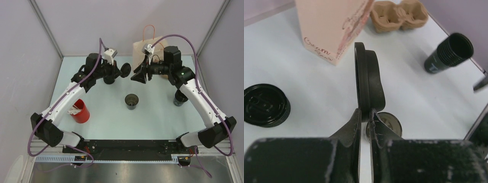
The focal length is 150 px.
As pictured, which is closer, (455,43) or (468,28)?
(455,43)

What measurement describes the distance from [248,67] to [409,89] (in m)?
0.478

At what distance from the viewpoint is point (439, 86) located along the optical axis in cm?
54.1

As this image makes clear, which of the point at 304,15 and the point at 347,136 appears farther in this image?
the point at 304,15

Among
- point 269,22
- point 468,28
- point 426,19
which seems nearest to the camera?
point 269,22

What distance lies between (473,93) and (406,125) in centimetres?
32.9

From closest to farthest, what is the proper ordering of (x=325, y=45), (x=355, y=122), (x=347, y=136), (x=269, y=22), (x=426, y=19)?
(x=347, y=136), (x=355, y=122), (x=325, y=45), (x=269, y=22), (x=426, y=19)

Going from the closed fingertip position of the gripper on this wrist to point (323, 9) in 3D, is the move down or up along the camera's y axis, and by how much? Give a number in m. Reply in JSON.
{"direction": "up", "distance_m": 0.171}

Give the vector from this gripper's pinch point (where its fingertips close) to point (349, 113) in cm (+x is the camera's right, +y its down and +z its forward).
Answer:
(-4.9, 4.1, 28.2)

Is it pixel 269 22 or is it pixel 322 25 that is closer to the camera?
pixel 322 25

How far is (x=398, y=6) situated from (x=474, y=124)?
0.501 meters

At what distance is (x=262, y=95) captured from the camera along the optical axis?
325 millimetres

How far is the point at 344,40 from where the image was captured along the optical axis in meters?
0.368

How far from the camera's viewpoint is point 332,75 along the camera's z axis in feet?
1.474

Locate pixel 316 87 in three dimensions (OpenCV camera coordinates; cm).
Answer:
(-14.5, -1.4, 42.7)

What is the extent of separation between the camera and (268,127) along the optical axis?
35.7 cm

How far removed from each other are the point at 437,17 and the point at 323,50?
576 millimetres

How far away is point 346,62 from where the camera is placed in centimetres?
47.3

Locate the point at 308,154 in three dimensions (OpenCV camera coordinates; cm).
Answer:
(-1.3, 1.3, 3.1)

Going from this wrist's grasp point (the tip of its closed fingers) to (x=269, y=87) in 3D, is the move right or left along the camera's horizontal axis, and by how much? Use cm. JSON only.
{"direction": "left", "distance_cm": 21.4}

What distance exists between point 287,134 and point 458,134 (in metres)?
0.532

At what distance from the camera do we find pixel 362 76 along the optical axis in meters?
0.139

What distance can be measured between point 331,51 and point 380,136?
35.2cm

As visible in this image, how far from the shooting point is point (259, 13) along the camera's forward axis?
1.490ft

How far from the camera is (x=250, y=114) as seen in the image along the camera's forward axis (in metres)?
0.306

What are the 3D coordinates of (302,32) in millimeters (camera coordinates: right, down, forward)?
(-167, -155, 381)

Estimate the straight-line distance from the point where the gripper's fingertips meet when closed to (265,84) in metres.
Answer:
0.282
